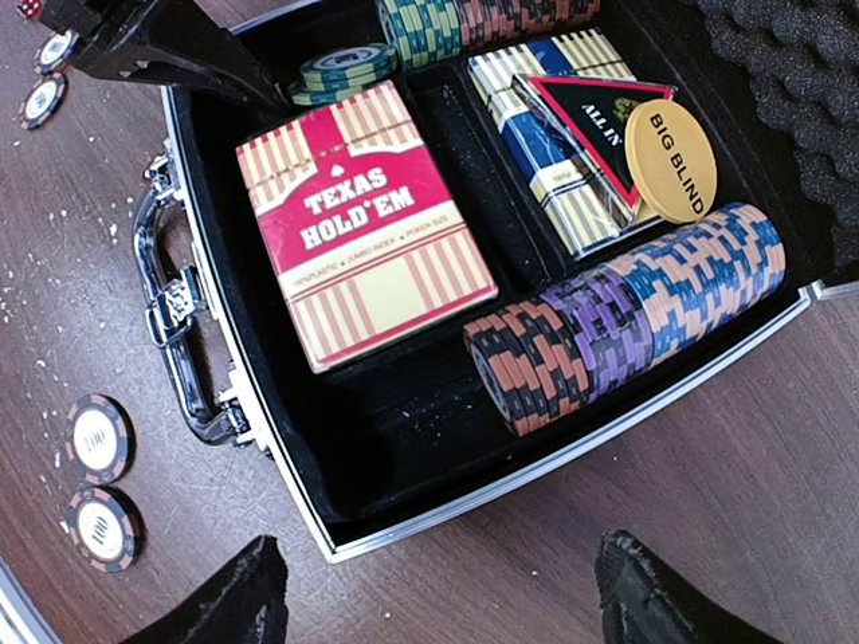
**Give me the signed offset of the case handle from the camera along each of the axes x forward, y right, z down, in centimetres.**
(15.0, -9.3, 0.6)

